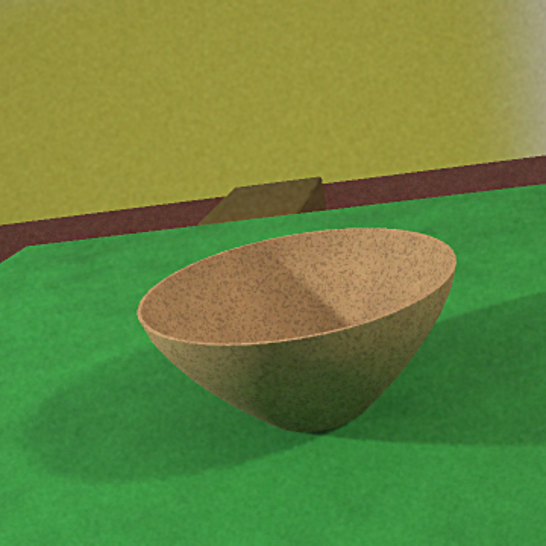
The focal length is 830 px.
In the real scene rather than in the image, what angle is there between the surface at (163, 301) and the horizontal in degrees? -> around 71°
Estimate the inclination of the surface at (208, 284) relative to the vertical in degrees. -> around 25°
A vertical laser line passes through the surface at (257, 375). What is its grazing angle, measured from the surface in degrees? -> around 28°
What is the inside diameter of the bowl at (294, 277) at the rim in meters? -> around 0.12 metres
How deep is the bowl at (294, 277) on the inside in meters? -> around 0.05 metres
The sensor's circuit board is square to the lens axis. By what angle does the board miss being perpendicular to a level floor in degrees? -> around 18°
